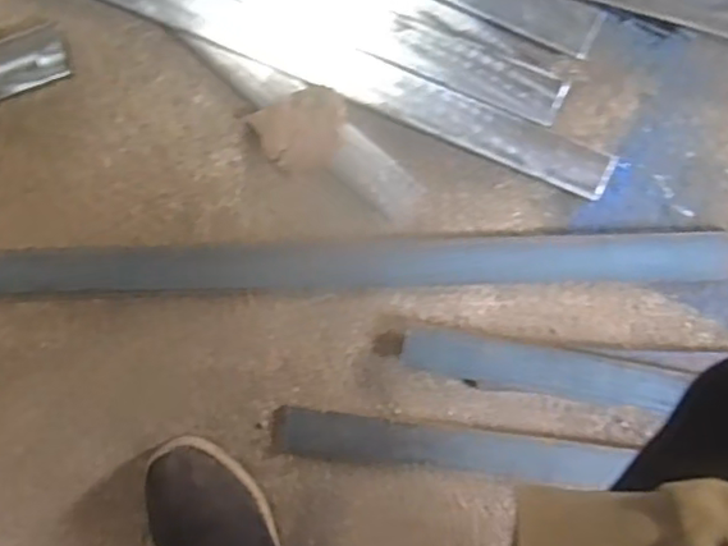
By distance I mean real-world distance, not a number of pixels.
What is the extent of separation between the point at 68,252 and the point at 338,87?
0.940 ft

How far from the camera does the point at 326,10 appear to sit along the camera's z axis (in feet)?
2.006

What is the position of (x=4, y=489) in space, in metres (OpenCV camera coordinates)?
(-0.342, 0.206, 0.673)

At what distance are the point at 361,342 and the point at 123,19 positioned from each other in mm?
353

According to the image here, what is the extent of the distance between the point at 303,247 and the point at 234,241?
63 mm

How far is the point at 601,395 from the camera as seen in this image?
0.629 metres

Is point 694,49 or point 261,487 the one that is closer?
point 694,49

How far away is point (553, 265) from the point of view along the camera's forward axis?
636mm

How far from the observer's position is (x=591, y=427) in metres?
0.644

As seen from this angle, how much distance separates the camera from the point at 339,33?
0.616 metres

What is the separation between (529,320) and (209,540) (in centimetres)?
32.7

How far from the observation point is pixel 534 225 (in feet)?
2.073

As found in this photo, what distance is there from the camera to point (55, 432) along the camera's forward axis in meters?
0.674

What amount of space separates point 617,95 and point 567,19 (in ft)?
0.241

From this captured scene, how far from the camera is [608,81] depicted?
612 millimetres

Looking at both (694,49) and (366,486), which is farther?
(366,486)

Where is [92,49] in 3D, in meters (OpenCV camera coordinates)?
(-0.241, -0.199, 0.634)

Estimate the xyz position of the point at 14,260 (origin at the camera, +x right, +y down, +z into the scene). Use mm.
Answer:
(-322, -12, 653)

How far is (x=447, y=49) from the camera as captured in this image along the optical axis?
0.608 m

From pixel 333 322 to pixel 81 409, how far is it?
0.254 meters
